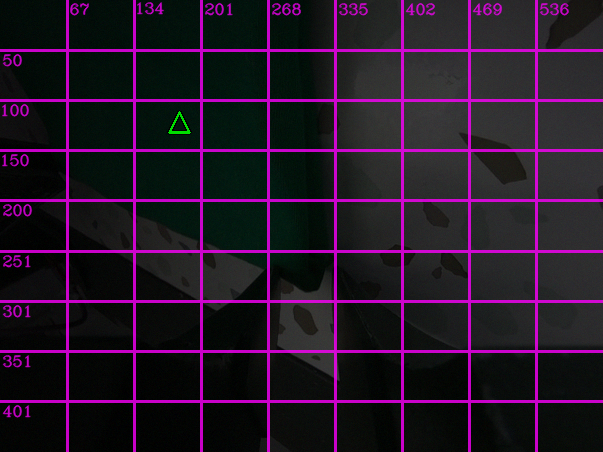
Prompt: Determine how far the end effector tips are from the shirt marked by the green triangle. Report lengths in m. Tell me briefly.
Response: Approximately 0.078 meters.

